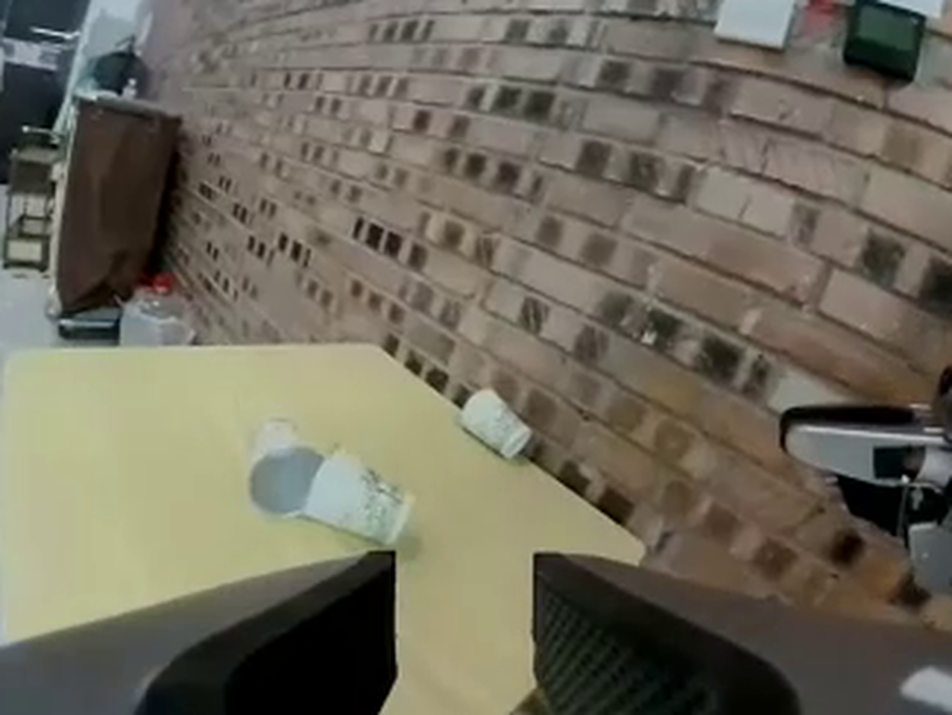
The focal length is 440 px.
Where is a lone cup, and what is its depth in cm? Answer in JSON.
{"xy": [499, 423], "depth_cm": 61.6}
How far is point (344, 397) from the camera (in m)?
0.631
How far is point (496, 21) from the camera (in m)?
0.660
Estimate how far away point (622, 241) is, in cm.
55.3
